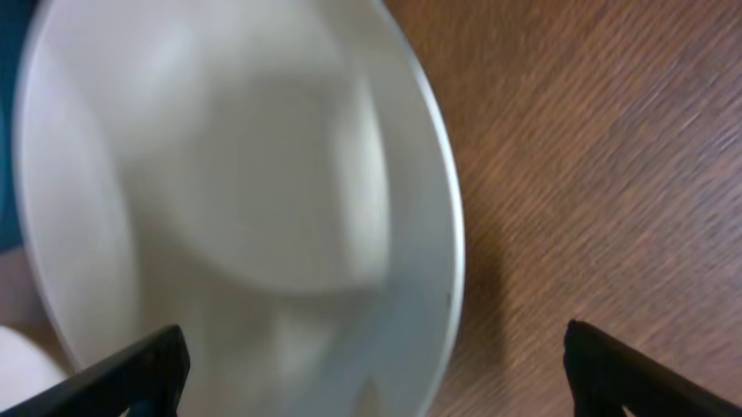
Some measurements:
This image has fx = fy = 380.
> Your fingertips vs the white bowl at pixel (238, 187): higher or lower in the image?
Lower
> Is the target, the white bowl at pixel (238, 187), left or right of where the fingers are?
Left
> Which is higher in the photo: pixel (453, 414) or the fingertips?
The fingertips
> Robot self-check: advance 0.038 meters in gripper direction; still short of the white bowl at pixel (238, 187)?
Yes
